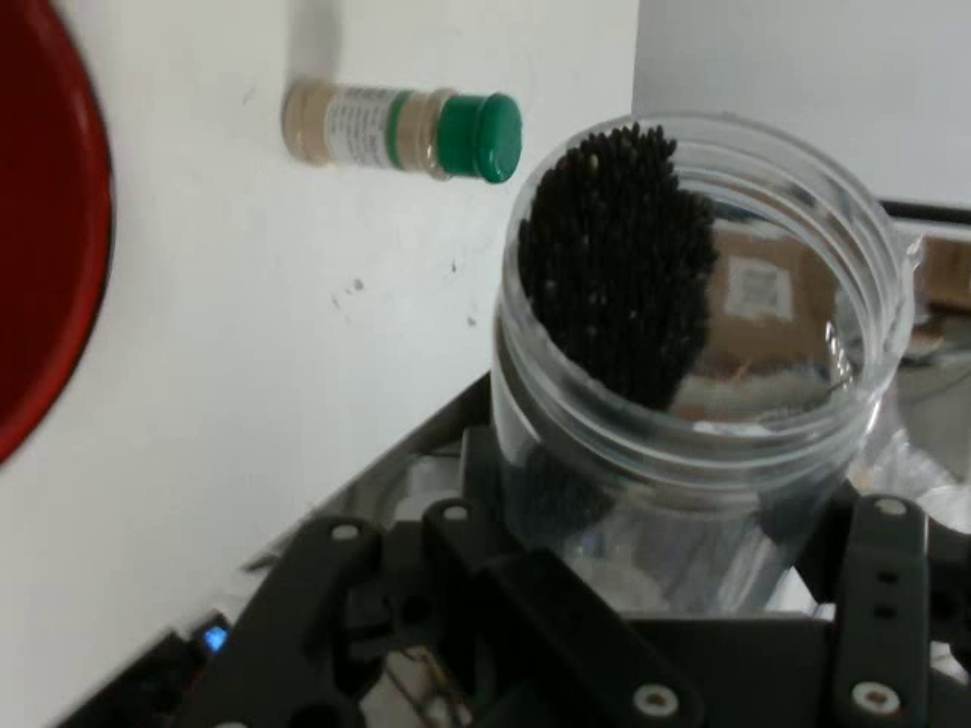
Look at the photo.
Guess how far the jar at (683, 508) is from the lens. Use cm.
14 centimetres

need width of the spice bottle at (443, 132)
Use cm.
3 centimetres

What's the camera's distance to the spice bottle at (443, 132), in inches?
15 inches

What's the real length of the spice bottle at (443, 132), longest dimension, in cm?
10 centimetres

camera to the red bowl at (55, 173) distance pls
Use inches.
10 inches

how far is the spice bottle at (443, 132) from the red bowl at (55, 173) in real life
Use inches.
6 inches

